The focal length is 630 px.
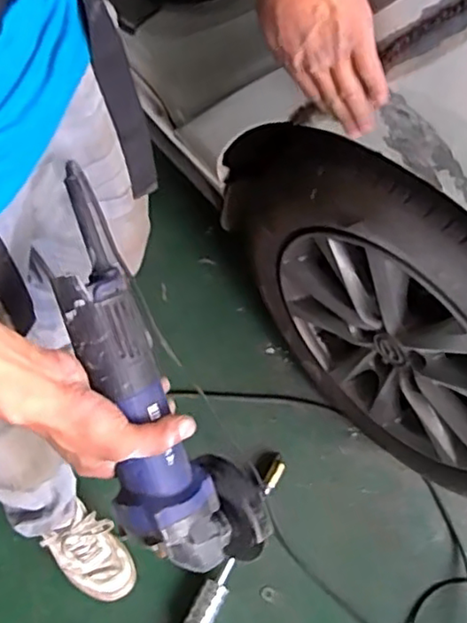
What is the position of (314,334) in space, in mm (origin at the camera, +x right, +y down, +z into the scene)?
(144, 43, 1138)

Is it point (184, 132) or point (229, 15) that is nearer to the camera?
point (229, 15)

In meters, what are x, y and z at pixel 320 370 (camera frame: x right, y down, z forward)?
(0.161, 0.113, 1.177)

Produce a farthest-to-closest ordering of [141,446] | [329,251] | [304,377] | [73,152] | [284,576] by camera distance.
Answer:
[304,377] → [284,576] → [329,251] → [73,152] → [141,446]

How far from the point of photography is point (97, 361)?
0.462 metres

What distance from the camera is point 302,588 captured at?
3.728 ft

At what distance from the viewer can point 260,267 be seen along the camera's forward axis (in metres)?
1.066

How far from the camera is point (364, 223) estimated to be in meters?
0.749

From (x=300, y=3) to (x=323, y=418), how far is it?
0.874 metres

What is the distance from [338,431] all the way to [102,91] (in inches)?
33.59

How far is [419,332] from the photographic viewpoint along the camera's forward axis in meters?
0.857

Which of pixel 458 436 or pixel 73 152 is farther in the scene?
pixel 458 436

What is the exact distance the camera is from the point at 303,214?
0.850 m

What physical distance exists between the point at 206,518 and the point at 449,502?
83.4cm

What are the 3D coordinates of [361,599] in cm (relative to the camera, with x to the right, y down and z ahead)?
(23.9, 53.5, 113.9)

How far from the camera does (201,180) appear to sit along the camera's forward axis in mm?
1116

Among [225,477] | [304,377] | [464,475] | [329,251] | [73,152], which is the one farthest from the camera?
[304,377]

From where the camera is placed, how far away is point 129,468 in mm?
484

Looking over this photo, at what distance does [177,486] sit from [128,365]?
0.366 feet

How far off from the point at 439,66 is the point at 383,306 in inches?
14.99

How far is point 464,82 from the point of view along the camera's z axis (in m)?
0.515

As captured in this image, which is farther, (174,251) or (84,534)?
(174,251)

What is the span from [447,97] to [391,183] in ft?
0.586
